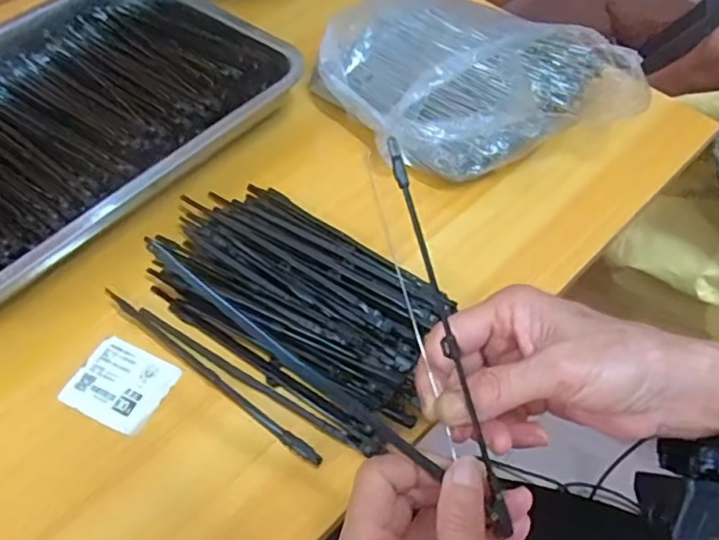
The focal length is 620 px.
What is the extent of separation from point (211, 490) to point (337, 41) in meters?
0.355

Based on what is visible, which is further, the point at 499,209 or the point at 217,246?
the point at 499,209

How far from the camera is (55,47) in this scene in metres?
0.556

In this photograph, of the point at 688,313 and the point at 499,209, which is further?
the point at 688,313

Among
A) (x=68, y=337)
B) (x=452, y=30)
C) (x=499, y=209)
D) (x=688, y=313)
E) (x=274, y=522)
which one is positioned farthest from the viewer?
(x=688, y=313)

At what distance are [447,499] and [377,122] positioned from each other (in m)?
0.317

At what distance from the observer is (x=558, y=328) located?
0.270 meters

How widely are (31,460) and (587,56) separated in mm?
494

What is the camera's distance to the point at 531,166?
491mm

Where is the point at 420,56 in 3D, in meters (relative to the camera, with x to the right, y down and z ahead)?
(0.052, -0.179, 0.515)

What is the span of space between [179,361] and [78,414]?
0.064m

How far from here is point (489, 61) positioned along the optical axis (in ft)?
1.642

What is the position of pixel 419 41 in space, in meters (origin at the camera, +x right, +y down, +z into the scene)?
(0.052, -0.195, 0.524)

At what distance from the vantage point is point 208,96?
0.494m

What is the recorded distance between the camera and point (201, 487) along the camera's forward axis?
1.147 feet

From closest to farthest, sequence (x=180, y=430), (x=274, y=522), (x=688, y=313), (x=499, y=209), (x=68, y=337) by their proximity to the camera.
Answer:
(x=274, y=522), (x=180, y=430), (x=68, y=337), (x=499, y=209), (x=688, y=313)

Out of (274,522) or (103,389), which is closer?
(274,522)

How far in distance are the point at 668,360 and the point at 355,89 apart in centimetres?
33.1

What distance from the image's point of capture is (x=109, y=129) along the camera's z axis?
487 millimetres

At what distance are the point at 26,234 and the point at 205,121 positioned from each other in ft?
0.490

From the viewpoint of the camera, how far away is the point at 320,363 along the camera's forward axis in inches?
14.87

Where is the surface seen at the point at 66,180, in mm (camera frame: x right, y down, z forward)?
(-209, -64, 455)

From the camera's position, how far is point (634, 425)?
0.271 meters
